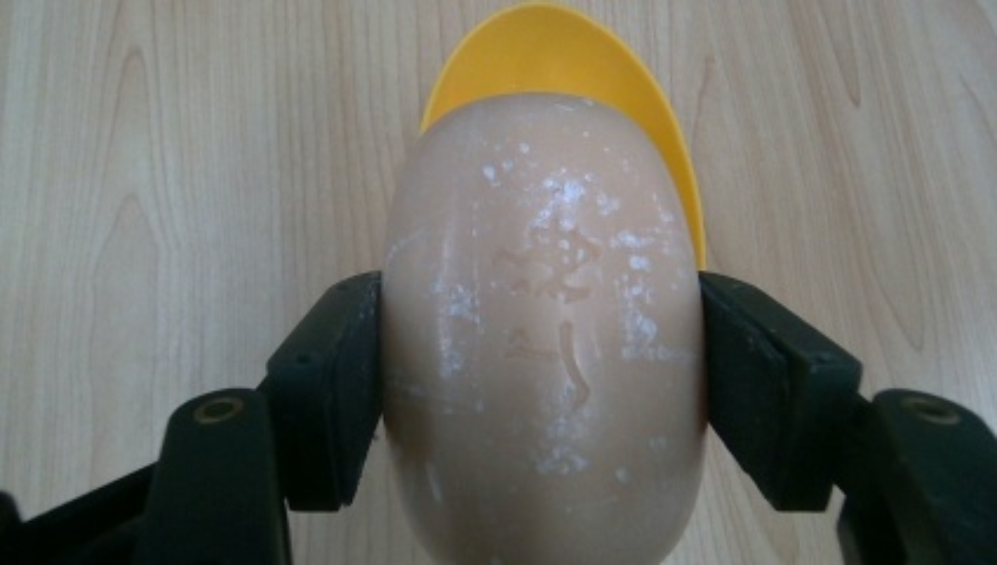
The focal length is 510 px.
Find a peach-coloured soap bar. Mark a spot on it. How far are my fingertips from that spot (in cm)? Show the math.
Where the fingertips would meet: at (538, 312), depth ≈ 11.2 cm
Peach-coloured soap bar: at (544, 408), depth ≈ 7.2 cm
Forward = object depth − fingertip depth = 7.2 − 11.2 = -4.0 cm
Right of the fingertips ≈ -0.2 cm
Down from the fingertips ≈ 1.1 cm
Total distance = √(forward² + right² + down²) = √((-4.0)² + (-0.2)² + 1.1²) = 4.2 cm
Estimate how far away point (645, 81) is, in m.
0.146
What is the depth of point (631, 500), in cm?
7.4
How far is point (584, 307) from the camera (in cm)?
7.5
